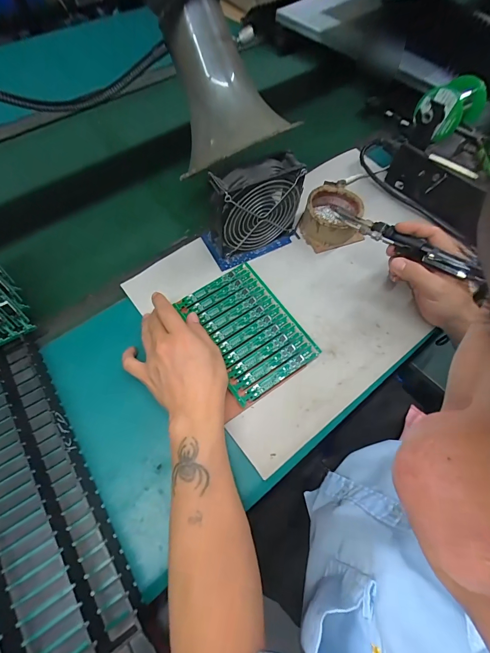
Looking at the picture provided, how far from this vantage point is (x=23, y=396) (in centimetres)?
37.6

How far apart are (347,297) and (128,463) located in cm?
35.4

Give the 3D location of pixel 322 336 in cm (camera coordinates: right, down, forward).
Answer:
(10.4, 1.3, 42.8)

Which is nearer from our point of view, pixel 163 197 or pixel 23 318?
pixel 23 318

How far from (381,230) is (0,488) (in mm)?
529

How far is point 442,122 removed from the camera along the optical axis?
481 mm

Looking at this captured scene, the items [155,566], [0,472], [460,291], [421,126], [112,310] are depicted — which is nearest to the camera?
[155,566]

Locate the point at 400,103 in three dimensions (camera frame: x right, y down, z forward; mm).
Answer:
(304, -438, 626)

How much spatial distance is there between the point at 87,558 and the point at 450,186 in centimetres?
67.1

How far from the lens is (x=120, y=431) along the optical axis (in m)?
0.37

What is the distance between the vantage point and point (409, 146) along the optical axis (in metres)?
0.51

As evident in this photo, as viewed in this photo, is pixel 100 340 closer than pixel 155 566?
No

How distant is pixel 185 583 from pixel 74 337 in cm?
30.2

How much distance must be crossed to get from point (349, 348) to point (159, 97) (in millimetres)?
639

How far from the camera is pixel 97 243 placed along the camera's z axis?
52.0cm

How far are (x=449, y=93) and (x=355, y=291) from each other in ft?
1.05

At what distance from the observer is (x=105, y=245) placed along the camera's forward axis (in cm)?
52.3

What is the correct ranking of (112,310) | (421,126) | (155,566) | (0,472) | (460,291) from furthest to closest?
(421,126)
(112,310)
(460,291)
(0,472)
(155,566)

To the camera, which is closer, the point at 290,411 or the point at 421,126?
the point at 290,411

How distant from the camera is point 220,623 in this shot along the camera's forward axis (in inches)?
9.96

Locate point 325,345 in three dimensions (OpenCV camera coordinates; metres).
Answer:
(0.106, 0.025, 0.421)

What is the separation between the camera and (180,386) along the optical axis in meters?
0.32

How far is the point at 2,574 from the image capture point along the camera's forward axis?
11.84 inches
